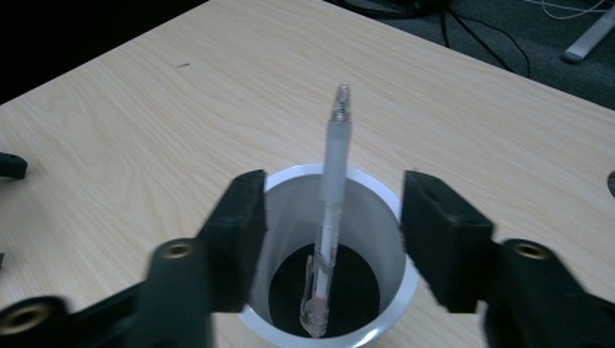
What distance separates pixel (16, 128) from the camera? -> That's 13.3 inches.
Pixel (250, 315) or pixel (579, 125): which one is nearer the camera? -> Pixel (250, 315) is closer.
what depth is pixel (163, 13) at -> Somewhere near 24.0 inches.
Quick one: depth of pixel (579, 296)? -> It's about 2.1 inches away.
